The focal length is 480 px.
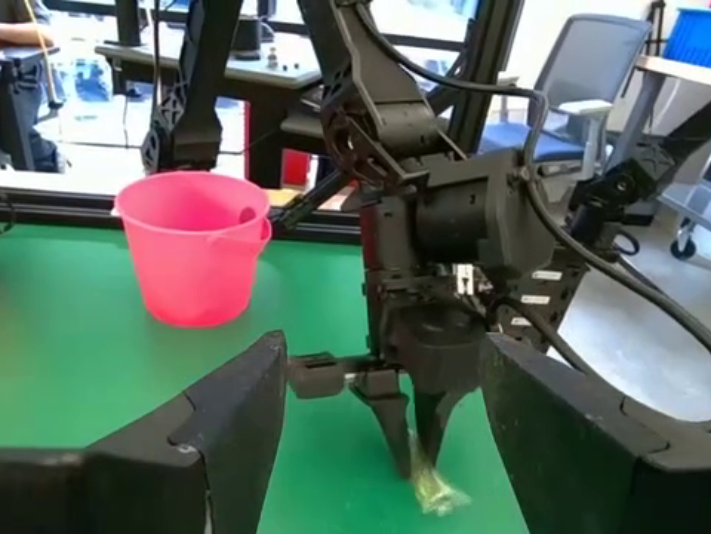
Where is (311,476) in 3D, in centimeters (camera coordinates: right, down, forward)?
(-3.3, 15.5, 34.9)

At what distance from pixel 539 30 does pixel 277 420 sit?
349.1 centimetres

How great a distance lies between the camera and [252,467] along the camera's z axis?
0.263 feet

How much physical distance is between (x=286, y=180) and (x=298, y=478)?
89.9cm

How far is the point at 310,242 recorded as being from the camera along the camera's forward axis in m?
0.664

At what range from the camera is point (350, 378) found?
33.6cm

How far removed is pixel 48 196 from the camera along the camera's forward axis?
631 millimetres

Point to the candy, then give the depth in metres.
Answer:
[434,487], 0.357 metres

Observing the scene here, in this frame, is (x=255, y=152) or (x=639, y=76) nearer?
(x=255, y=152)

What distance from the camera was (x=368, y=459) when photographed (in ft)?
1.222

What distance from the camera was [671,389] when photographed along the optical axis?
183.0cm

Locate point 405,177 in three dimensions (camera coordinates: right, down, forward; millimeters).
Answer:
(30, -55, 301)

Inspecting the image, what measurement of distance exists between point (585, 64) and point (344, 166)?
104.14 inches

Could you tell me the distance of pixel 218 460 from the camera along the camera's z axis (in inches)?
2.53

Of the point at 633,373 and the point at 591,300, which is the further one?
the point at 591,300

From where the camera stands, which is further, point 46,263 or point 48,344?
point 46,263

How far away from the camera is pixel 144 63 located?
0.954 m

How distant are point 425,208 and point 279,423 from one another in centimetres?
22.3
